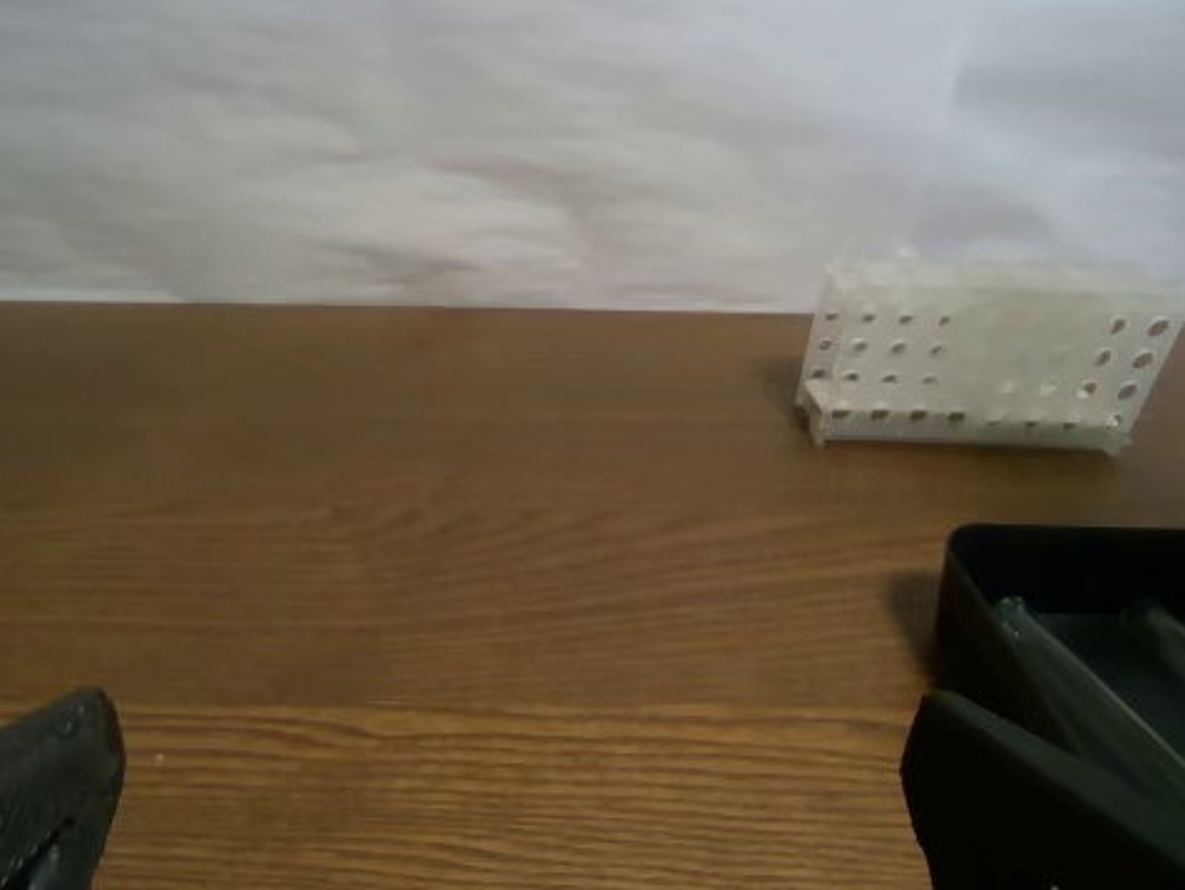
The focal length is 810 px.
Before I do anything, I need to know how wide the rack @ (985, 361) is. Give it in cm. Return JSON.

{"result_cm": 10}

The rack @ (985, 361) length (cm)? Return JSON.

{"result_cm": 19}

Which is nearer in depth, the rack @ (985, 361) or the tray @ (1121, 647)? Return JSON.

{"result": "tray"}

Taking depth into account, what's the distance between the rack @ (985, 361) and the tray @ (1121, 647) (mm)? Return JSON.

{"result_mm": 175}

